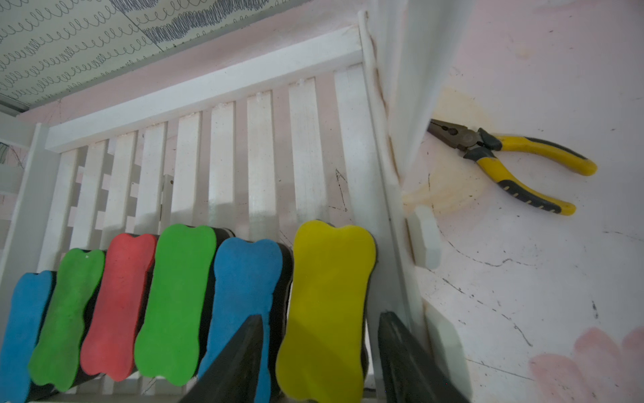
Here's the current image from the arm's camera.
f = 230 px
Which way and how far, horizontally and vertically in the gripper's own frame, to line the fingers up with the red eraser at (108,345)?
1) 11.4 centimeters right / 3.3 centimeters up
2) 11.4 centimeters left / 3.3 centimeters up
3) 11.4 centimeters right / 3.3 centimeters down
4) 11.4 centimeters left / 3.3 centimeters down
4
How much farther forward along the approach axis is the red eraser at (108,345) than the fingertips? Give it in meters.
0.012 meters
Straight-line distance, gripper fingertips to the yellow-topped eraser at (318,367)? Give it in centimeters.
1.6 centimeters
